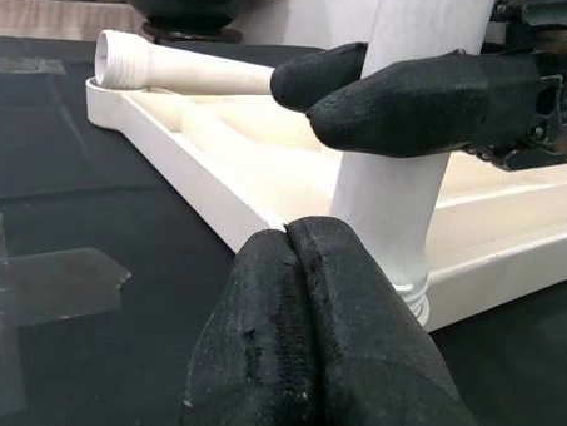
[request] Estimate the camera's range to the leg at pixel (x=436, y=8).
[reply] ~15.1 centimetres.
[request] Depth to the surface at (x=125, y=114), please.
[reply] ~41.7 centimetres.
[request] Check the photo: how much farther is the surface at (x=143, y=3) than the surface at (x=159, y=416)?
[reply] ~94.3 centimetres.
[request] distance the surface at (x=143, y=3) and the leg at pixel (x=436, y=8)
[reply] ~113.2 centimetres.
[request] From this vantage point, how far off is the surface at (x=359, y=308)?
[reply] ~6.6 centimetres.
[request] Are the camera and the surface at (x=54, y=233) less than 53 centimetres apart? Return a boolean.
[reply] True
